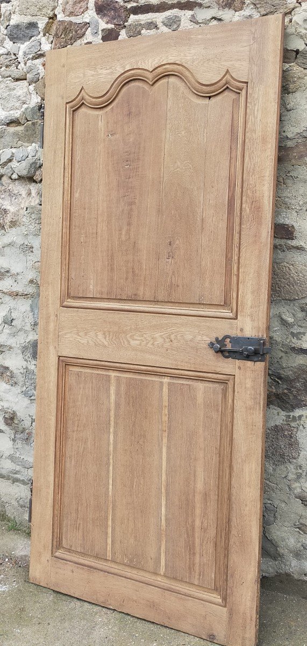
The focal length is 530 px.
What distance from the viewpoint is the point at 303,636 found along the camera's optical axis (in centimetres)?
214

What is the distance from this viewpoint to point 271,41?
1.99 meters

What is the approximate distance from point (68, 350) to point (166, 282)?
0.56 metres

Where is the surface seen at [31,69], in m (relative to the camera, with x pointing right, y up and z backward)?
(-0.62, 1.28, -2.71)

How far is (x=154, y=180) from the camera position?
2.21 meters

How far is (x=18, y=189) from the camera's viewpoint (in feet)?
9.16

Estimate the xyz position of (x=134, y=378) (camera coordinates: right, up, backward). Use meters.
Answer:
(-0.08, -0.23, -2.27)

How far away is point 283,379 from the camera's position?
7.68 feet

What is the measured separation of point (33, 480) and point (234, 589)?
1.03 m

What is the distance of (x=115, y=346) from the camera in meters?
2.30

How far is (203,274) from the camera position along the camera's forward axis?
214cm

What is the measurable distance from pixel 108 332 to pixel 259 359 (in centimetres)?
67

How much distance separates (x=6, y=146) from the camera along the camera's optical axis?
2.80 meters

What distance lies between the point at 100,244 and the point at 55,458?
988mm

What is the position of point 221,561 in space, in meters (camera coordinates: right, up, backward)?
(0.27, -0.95, -2.12)

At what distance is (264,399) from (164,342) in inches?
18.1

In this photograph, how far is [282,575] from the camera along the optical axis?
2393 millimetres

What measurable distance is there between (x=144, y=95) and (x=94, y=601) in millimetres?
2181
